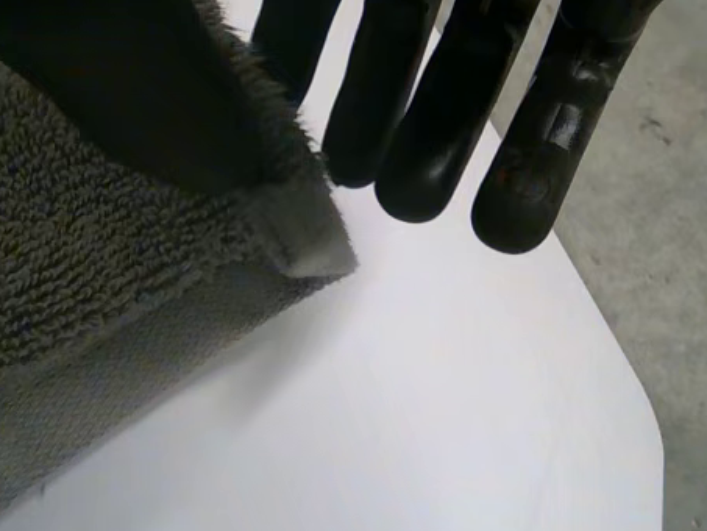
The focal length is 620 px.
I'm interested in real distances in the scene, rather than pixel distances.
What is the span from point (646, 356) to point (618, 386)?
6.3 centimetres

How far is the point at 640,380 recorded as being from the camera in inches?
21.84

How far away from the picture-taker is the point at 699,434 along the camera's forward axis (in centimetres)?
54.8

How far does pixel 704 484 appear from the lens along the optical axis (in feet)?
1.838

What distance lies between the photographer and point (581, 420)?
1.380 ft

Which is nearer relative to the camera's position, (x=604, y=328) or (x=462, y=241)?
(x=462, y=241)

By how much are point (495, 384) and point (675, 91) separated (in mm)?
285

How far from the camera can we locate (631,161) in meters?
0.500

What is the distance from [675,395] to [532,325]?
210mm

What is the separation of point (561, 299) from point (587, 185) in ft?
0.347

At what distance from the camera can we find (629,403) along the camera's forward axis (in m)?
0.506

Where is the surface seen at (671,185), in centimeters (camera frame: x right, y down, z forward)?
(25.1, -6.4, 49.3)

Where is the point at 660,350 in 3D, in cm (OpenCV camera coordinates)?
(26.2, 7.2, 53.9)

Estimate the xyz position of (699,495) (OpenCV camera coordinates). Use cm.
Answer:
(30.6, 20.3, 56.5)

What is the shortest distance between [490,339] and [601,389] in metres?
0.155

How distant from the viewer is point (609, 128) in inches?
19.60

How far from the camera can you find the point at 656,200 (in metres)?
0.501

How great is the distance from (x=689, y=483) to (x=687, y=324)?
15.2 cm

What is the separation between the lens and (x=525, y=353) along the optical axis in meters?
0.395
